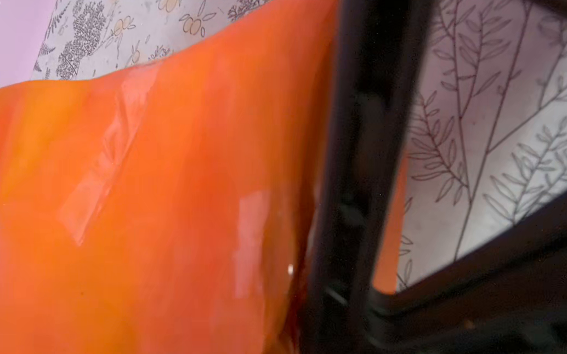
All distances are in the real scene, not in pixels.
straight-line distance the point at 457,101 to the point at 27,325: 172 mm
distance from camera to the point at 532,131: 127 mm
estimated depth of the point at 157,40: 245 mm
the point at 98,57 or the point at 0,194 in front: The point at 0,194
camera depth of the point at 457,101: 140 mm
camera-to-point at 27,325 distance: 121 mm
